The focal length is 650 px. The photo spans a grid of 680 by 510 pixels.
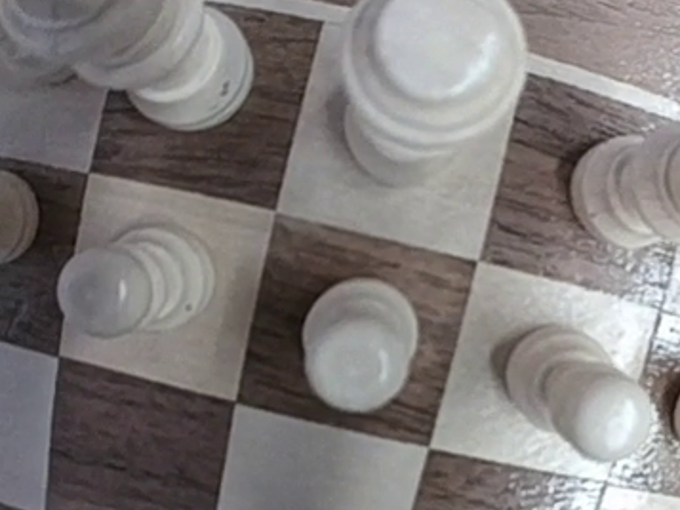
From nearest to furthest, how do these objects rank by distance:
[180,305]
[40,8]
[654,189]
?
[40,8] < [654,189] < [180,305]

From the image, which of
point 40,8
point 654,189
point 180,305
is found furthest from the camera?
point 180,305

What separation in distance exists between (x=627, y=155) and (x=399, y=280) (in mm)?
37

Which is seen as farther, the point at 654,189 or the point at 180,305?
the point at 180,305

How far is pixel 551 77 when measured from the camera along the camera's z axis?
9.3 centimetres

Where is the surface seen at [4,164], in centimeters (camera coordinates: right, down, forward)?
(-5.5, -1.6, 9.8)

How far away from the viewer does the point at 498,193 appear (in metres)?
0.094

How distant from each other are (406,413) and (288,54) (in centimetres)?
5.7

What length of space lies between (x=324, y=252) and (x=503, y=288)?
2.7 centimetres

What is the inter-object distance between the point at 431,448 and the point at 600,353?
0.030 metres

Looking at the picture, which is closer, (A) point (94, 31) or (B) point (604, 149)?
(A) point (94, 31)

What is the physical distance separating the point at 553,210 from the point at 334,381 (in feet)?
0.149

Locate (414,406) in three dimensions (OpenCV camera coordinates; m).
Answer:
(0.011, 0.023, 0.097)

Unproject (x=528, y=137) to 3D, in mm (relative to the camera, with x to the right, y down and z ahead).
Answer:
(28, -18, 94)

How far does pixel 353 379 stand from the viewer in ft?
0.228

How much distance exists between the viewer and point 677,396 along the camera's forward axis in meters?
0.095

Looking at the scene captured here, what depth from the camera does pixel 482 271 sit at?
0.095m

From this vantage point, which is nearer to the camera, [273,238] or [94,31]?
[94,31]

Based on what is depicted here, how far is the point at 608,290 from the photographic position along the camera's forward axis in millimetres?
94

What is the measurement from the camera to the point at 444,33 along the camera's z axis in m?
0.047

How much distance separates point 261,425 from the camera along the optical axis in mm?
98

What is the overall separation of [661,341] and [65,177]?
98mm

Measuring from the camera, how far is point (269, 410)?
98 mm
